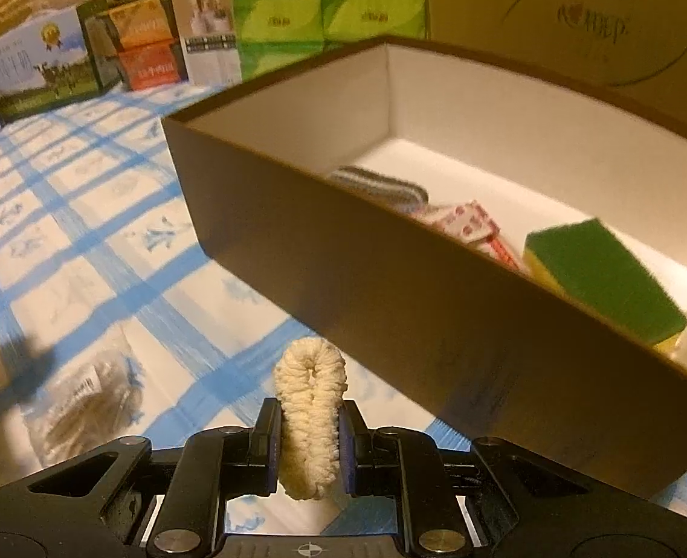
[INFO] farther one between point (361,359) and point (325,36): point (325,36)
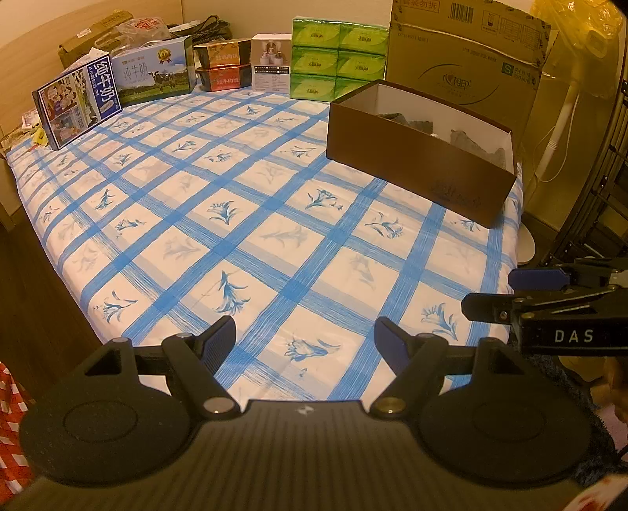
[INFO] farther one between point (142,174) and point (114,111): point (114,111)
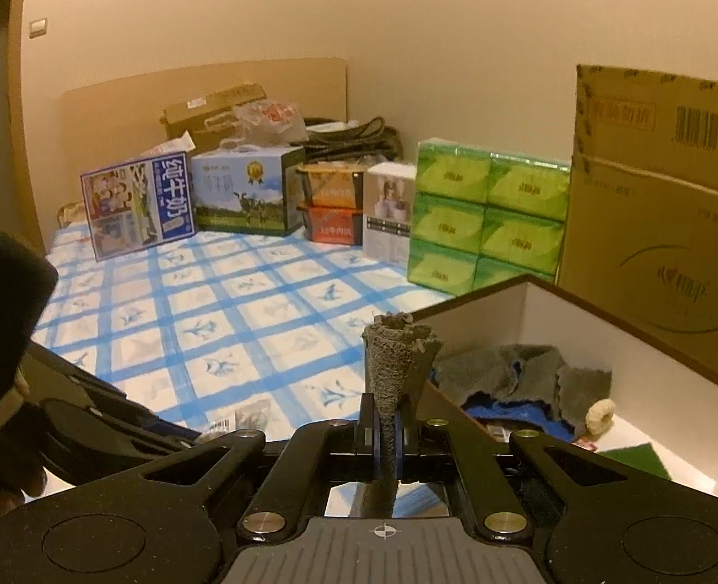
[INFO] farther one between point (308,322) and point (344,96): point (344,96)
